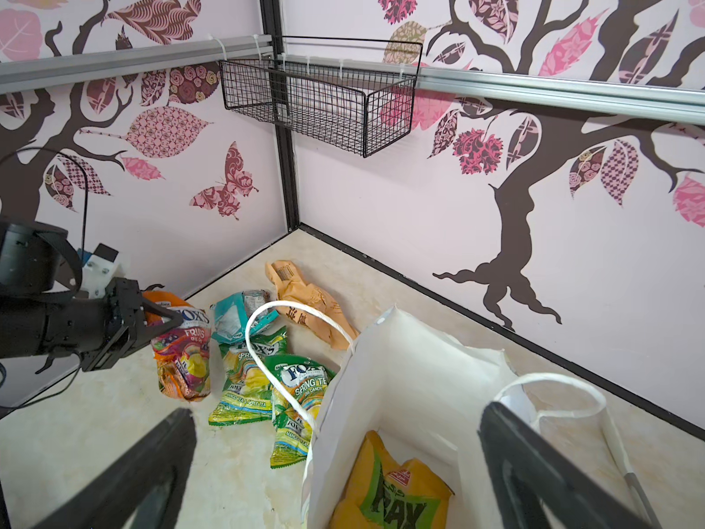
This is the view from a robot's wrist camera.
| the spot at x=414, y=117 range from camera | 22.6 inches |
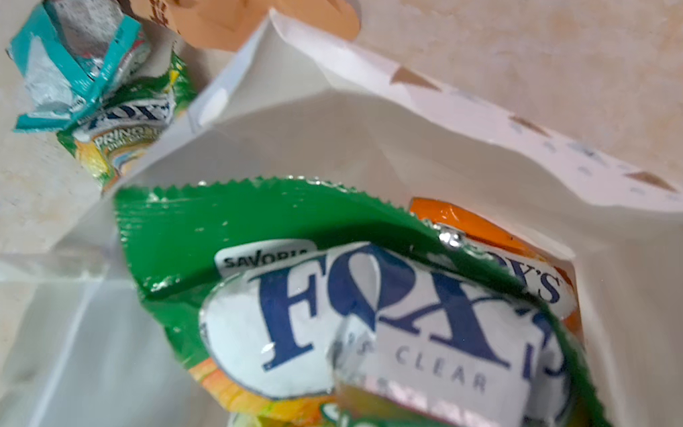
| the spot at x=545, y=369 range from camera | 3.0 inches |
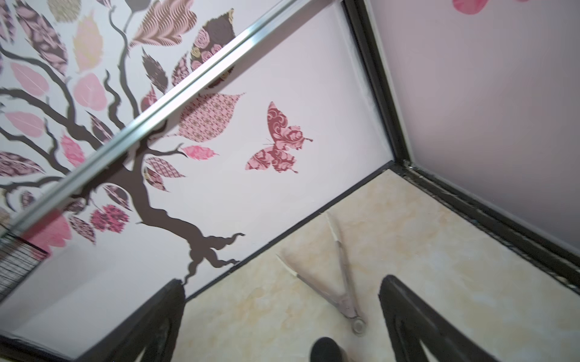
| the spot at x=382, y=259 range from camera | 15.0 inches |
